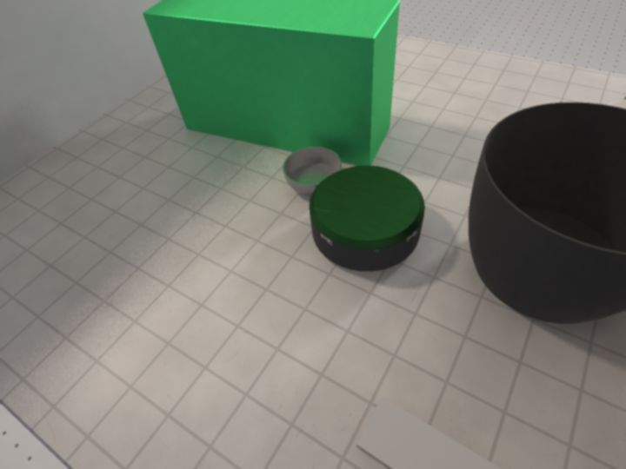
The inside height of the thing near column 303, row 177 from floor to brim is 0.015 metres.
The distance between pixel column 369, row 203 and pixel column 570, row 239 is 0.133 metres.
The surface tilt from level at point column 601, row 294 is 86°.
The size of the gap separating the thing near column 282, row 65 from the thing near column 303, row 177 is 0.007 metres.
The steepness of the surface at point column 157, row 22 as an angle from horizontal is 90°.
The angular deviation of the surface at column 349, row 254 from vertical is 0°.
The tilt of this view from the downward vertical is 40°.
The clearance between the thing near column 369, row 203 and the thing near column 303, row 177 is 0.005 metres.
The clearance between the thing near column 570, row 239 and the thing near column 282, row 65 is 0.098 metres.
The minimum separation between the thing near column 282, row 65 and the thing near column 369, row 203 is 0.032 metres.
